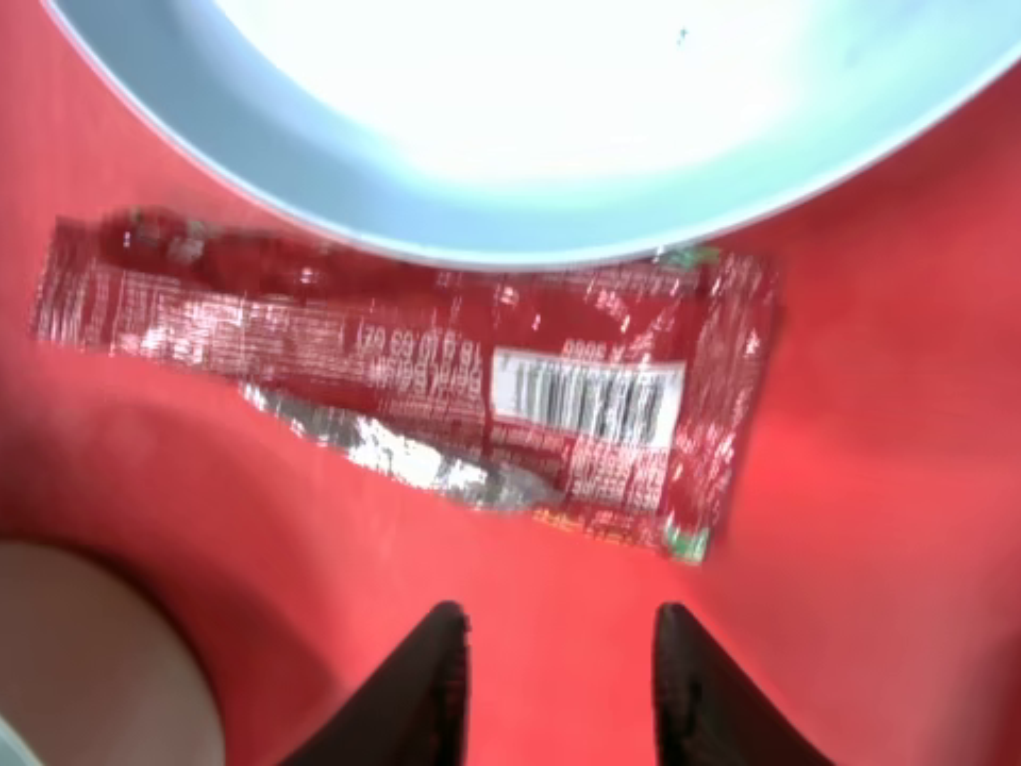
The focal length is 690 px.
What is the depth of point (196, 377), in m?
0.152
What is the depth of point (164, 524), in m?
0.166
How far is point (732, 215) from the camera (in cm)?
9.4
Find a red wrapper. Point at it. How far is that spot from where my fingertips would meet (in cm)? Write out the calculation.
Where the fingertips would meet: pixel (557, 635), depth: about 9.5 cm
Red wrapper: pixel (568, 373), depth: about 11.8 cm
Forward = object depth - fingertip depth = 11.8 - 9.5 = 2.3 cm
Right of the fingertips: about 0.2 cm
Down from the fingertips: about -3.6 cm
Distance = sqrt(forward^2 + right^2 + down^2) = sqrt(2.3^2 + 0.2^2 + (-3.6)^2) = 4.3 cm
